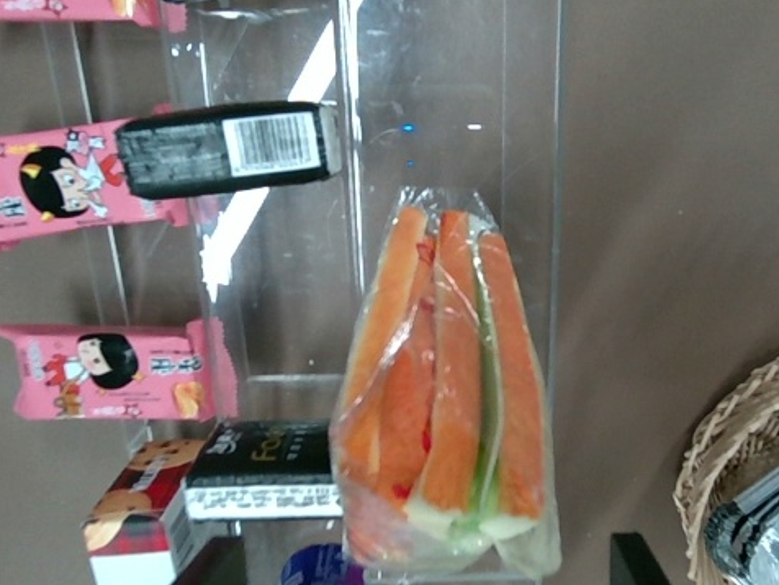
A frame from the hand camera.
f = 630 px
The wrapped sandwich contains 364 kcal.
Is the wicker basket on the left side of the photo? No, the wicker basket is on the right side.
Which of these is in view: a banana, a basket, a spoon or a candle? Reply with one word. Basket
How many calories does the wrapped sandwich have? The wrapped sandwich has 364 kcal.
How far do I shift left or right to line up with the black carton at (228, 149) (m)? left by 0.079
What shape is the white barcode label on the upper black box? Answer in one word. Rectangular
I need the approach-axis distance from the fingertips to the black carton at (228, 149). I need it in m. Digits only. 0.084
